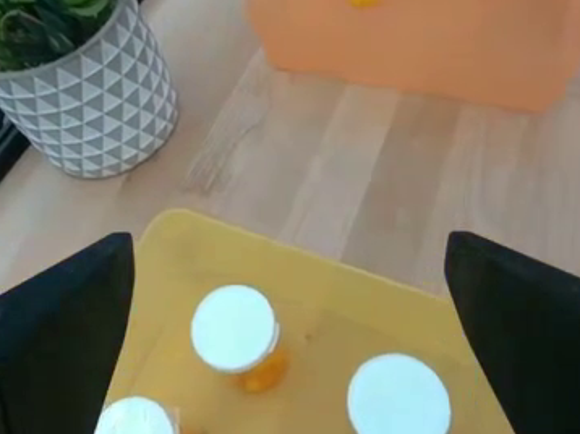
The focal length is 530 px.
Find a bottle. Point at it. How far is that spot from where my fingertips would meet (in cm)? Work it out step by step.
Where the fingertips would meet: at (294, 258), depth ≈ 11.0 cm
Bottle: at (235, 329), depth ≈ 26.9 cm
Forward = object depth - fingertip depth = 26.9 - 11.0 = 15.9 cm
Right of the fingertips ≈ -1.5 cm
Down from the fingertips ≈ 6.4 cm
Distance = √(forward² + right² + down²) = √(15.9² + (-1.5)² + 6.4²) = 17.2 cm
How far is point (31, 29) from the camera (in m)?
0.327
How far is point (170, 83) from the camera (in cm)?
44.6
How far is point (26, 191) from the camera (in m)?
0.448
